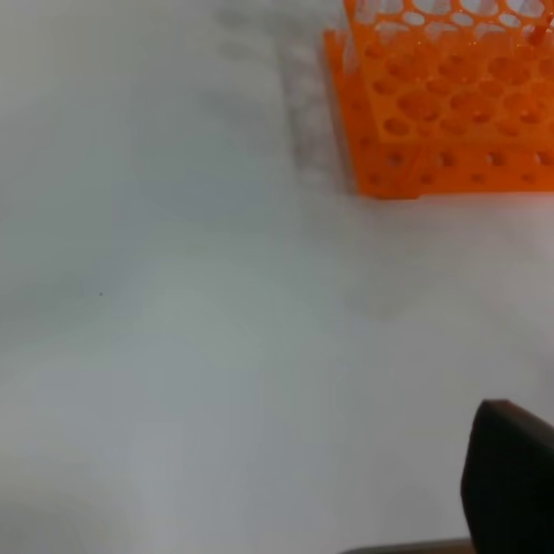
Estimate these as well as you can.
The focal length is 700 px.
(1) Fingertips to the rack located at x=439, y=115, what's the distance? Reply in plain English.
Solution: The gap is 35.8 cm.
